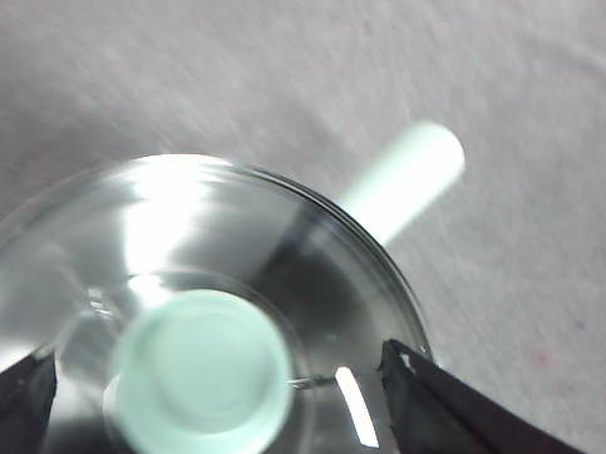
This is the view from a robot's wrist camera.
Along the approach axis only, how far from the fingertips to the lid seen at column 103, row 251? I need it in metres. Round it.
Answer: approximately 0.07 m
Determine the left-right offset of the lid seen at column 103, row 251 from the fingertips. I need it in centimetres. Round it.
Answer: 4 cm left
